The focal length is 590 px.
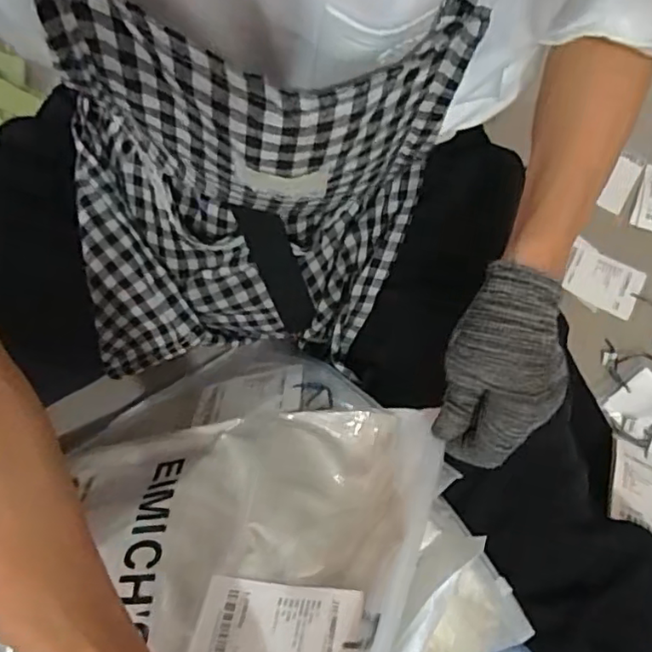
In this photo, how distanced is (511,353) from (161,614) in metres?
0.285

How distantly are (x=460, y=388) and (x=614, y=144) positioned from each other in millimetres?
185

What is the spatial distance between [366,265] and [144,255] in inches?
7.05

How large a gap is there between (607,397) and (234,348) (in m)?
0.381

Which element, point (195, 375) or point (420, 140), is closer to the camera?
point (420, 140)

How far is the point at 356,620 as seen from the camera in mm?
347

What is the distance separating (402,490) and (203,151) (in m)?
0.237

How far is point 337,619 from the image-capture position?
0.351m

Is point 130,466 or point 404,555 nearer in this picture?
point 404,555

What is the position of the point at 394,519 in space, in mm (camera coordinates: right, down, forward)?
(45, 127, 376)

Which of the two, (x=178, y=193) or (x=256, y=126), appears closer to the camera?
(x=256, y=126)

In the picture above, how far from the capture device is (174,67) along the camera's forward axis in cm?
27.6

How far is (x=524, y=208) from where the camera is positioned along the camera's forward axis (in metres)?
0.380

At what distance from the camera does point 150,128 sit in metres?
0.341

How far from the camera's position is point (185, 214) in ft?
1.685

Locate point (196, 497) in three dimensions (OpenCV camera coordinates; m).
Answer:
(-0.096, 0.130, 0.449)

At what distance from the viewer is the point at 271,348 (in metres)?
0.600

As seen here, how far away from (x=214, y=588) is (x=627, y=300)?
0.519 metres

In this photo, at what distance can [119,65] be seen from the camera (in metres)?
0.296

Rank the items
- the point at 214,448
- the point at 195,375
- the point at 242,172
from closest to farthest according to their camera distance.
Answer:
the point at 242,172 < the point at 214,448 < the point at 195,375

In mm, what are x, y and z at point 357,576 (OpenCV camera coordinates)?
(20, 159, 363)

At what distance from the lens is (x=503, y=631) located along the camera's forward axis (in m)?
0.372

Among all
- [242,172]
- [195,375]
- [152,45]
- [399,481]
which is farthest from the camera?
[195,375]
